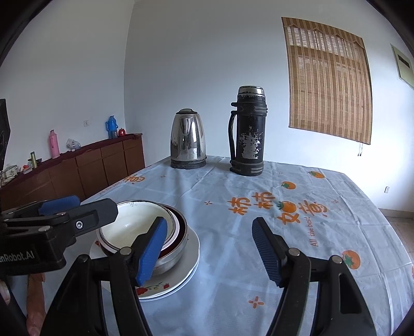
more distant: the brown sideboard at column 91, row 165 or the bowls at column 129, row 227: The brown sideboard
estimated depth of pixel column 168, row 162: 0.72 m
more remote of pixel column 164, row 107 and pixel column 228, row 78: Pixel column 164, row 107
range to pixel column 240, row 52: 1.40 m
